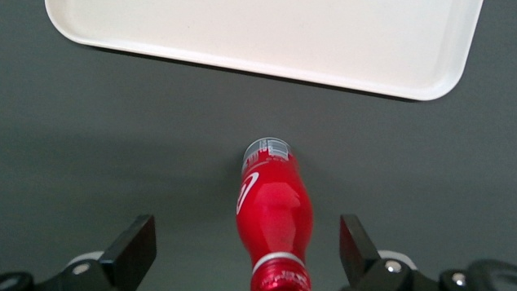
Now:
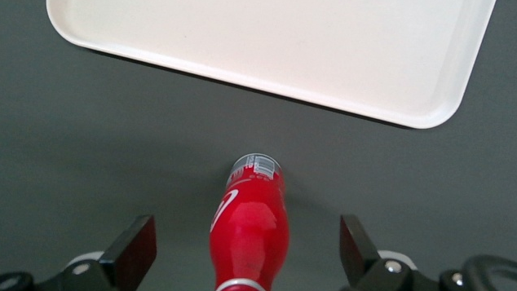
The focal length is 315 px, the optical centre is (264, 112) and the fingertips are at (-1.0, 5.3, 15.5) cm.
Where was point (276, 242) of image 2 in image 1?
[302, 217]
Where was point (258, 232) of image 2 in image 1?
[285, 209]
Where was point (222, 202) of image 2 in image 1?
[244, 185]
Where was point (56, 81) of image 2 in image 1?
[60, 82]
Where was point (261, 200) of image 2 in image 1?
[282, 180]
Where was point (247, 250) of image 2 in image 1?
[277, 227]
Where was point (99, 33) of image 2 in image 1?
[100, 29]
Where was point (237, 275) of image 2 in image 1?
[272, 250]
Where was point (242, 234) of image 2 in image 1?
[269, 212]
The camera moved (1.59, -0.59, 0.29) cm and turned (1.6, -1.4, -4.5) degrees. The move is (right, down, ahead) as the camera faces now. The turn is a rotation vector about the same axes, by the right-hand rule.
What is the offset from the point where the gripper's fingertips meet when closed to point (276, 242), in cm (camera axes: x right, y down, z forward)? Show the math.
Same point in image 1: (302, 217)
Lens distortion: small
Without the rotation = (302, 217) rotated by (-1.6, 1.4, 4.5) degrees = (301, 230)
Shift in x = 301 − 276 = 25 px
Pixels from centre = 301 − 264 = 37 px
Depth = (focal length × move right − pixels from centre × move ahead) ÷ shift = (315 × 1.59 − 37 × 0.29) ÷ 25 = (500.85 − 10.73) ÷ 25 = 490.12 ÷ 25 = 19.6 cm
Right of the camera = (x − centre x) × depth ÷ focal length = (276 − 264) × 19.6 ÷ 315 = 0.7 cm
Down from the camera = (y − centre y) × depth ÷ focal length = (242 − 112) × 19.6 ÷ 315 = 8.1 cm
Offset = (right, down, depth) − fingertips = (0.7, 8.1, 19.6) − (-1.0, 5.3, 15.5) = (1.7, 2.8, 4.1) cm
Would the fingertips close on that exact spot? no
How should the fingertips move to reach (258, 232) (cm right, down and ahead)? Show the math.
Same point in image 1: (285, 209)
Lens distortion: small
Without the rotation = (285, 209) rotated by (-1.6, 1.4, 4.5) degrees = (285, 221)
Shift in x = 285 − 258 = 27 px
Pixels from centre = 285 − 264 = 21 px
Depth = (focal length × move right − pixels from centre × move ahead) ÷ shift = (315 × 1.59 − 21 × 0.29) ÷ 27 = (500.85 − 6.09) ÷ 27 = 494.76 ÷ 27 = 18.3 cm
Right of the camera = (x − centre x) × depth ÷ focal length = (258 − 264) × 18.3 ÷ 315 = -0.3 cm
Down from the camera = (y − centre y) × depth ÷ focal length = (232 − 112) × 18.3 ÷ 315 = 7.0 cm
Offset = (right, down, depth) − fingertips = (-0.3, 7.0, 18.3) − (-1.0, 5.3, 15.5) = (0.7, 1.7, 2.8) cm
Would the fingertips close on that exact spot? no
